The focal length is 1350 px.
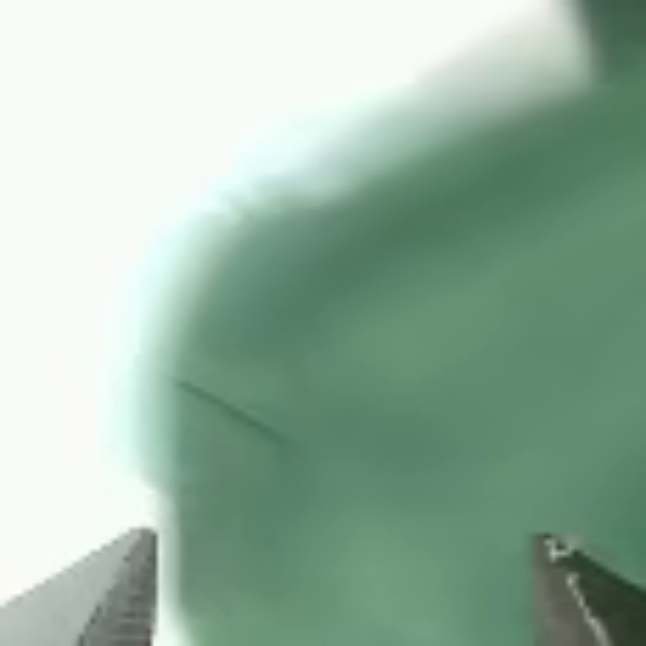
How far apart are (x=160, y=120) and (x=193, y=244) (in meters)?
0.025

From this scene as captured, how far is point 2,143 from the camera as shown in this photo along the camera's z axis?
10.27 inches

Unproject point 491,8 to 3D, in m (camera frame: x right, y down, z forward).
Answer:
(0.035, -0.065, 0.281)

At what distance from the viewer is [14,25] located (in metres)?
0.257

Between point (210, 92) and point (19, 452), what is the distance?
82 millimetres

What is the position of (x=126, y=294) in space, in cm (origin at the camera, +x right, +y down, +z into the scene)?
(-3.9, -0.6, 27.4)

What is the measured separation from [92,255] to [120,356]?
0.022 meters

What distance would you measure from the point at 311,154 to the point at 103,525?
88 millimetres

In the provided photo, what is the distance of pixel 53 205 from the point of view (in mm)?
266

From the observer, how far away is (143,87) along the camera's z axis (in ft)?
0.872

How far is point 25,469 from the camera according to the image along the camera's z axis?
27.6cm

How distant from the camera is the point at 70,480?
27.8 cm

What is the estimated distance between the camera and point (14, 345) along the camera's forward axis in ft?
0.886

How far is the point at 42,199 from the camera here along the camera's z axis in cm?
26.5

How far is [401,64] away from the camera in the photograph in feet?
0.914

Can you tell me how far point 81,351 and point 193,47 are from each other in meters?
0.064

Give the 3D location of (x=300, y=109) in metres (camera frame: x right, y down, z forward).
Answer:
(-0.004, -0.043, 0.275)
